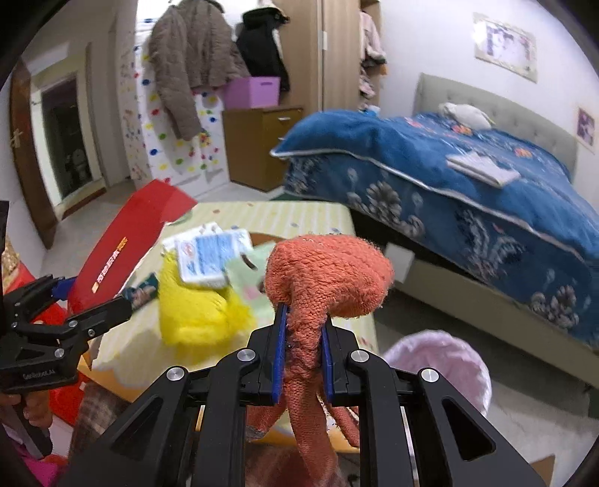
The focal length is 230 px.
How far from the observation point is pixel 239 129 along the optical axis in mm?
1407

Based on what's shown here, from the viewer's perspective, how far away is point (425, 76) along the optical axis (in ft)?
5.135

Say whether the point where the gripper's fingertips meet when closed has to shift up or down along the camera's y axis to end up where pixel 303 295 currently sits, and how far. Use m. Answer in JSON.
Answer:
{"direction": "up", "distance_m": 0.018}

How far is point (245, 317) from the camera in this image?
234 millimetres

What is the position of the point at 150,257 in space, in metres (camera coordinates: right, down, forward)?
(-0.297, 0.005, 0.381)

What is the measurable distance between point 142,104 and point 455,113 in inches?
91.06

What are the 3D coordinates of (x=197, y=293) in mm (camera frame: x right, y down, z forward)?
(-125, 46, 252)

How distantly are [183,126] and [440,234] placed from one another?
1.416m

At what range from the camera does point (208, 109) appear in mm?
1321

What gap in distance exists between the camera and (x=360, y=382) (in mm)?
69

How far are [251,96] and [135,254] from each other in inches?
59.06

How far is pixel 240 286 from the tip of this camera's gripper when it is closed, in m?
0.182

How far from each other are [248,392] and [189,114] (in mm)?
1503

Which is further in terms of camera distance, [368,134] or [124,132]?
[124,132]

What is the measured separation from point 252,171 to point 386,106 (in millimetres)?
1752

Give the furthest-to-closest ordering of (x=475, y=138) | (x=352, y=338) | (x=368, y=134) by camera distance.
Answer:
(x=475, y=138) → (x=368, y=134) → (x=352, y=338)

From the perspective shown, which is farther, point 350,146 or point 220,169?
point 220,169

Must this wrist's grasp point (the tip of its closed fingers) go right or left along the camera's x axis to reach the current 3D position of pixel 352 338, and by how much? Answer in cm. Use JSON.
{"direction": "right", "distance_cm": 2.0}

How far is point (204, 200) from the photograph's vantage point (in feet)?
4.968

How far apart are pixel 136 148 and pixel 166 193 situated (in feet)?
5.618

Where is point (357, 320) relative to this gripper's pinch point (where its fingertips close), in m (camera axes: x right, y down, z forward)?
(0.073, 0.053, 0.169)

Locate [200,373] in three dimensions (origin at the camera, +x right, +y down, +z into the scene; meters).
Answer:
(-0.038, 0.044, 0.072)

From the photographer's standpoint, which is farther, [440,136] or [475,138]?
[475,138]

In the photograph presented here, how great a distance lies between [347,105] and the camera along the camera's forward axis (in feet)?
5.326

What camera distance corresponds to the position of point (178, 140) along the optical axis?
49.57 inches

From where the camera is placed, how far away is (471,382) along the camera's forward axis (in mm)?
344

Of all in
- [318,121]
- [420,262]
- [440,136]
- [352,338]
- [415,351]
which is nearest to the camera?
[352,338]
